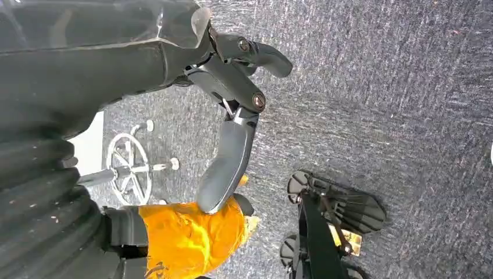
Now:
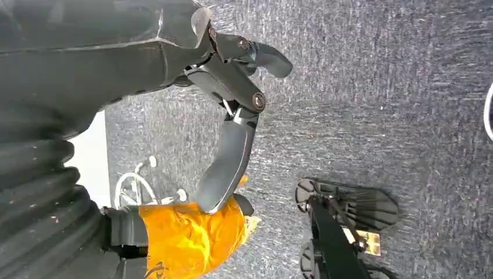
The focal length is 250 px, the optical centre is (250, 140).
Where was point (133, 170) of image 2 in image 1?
[129, 131]
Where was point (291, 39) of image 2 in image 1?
[313, 26]
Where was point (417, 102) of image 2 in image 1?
[429, 116]
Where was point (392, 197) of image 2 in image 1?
[382, 204]
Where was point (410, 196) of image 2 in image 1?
[399, 207]
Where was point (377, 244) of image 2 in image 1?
[358, 245]
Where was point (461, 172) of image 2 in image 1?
[455, 194]
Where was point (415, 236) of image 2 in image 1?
[396, 245]
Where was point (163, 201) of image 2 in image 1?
[155, 167]
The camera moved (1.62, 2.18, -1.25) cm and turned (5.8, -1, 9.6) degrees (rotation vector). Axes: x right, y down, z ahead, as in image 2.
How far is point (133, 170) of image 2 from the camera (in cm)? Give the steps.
Same point in image 1: (129, 131)
Lens distortion: small
Corrected for the turn = (129, 131) rotated by (-5.8, 1, -9.6) degrees = (136, 176)
Parallax in y = 176 - 170 = 6 px, too small to triangulate
Depth ≈ 109.2 cm
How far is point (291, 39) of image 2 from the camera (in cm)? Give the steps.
Same point in image 1: (313, 26)
Lens distortion: small
Corrected for the turn = (313, 26) rotated by (-5.8, 1, -9.6) degrees = (298, 46)
Parallax in x = 298 - 291 = 7 px, too small to triangulate
Depth ≈ 63.6 cm
